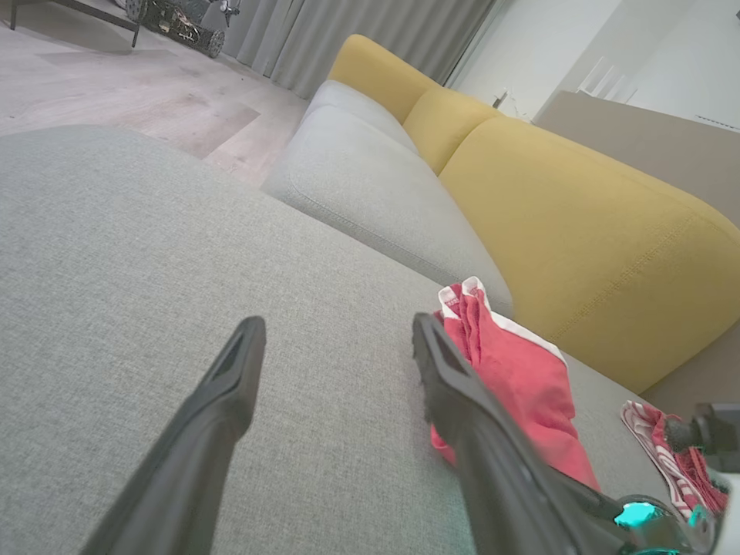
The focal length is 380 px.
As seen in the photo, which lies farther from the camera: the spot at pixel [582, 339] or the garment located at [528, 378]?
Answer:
I think the spot at pixel [582, 339].
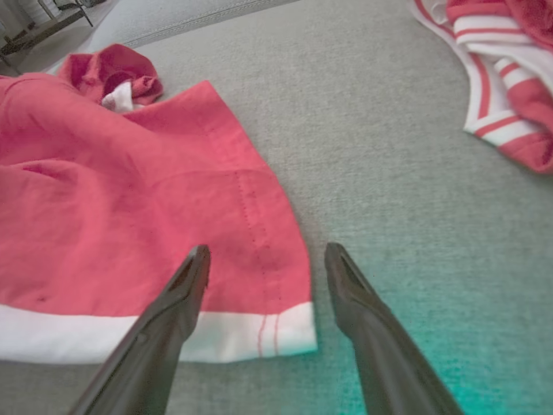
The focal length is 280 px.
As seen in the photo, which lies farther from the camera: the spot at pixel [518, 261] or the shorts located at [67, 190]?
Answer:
I think the shorts located at [67, 190].
